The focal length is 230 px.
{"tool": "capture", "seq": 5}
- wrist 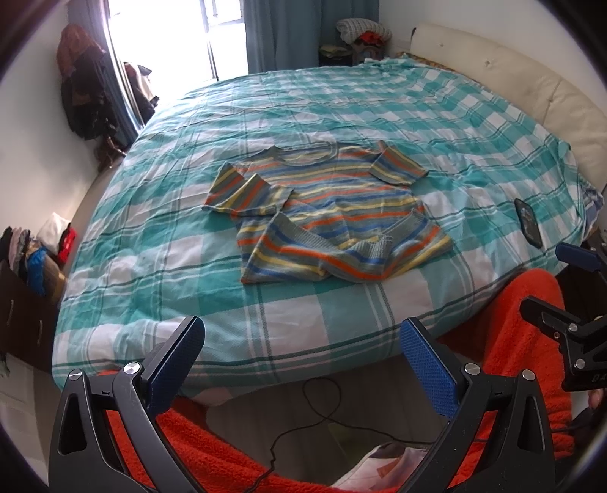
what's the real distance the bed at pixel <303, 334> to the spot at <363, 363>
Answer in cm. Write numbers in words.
eleven centimetres

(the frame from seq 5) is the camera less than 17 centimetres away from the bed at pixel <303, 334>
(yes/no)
no

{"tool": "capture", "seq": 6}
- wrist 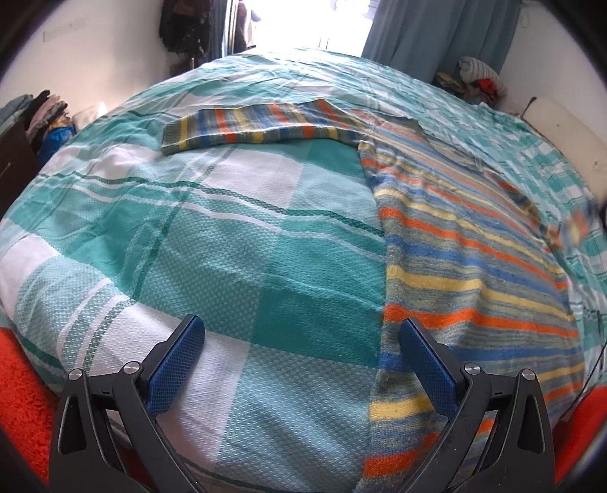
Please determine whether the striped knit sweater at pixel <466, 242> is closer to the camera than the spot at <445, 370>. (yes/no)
no

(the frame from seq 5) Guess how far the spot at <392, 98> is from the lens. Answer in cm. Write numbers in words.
eighty-seven centimetres

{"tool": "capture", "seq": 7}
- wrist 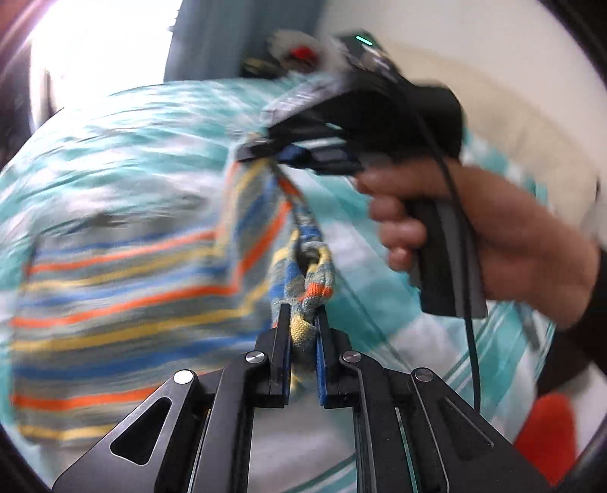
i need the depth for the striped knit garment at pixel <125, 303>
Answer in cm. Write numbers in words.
seventeen centimetres

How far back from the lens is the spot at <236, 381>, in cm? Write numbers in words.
six centimetres

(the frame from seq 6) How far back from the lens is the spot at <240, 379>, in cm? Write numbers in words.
nine centimetres

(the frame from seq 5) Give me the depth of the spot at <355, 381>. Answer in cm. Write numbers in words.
sixty-six centimetres

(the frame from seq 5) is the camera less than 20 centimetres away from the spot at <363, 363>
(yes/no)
no

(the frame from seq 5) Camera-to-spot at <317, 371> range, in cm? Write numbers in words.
thirty centimetres

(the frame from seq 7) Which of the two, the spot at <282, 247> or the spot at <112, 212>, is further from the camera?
the spot at <112, 212>

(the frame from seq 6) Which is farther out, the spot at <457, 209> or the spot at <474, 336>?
the spot at <457, 209>

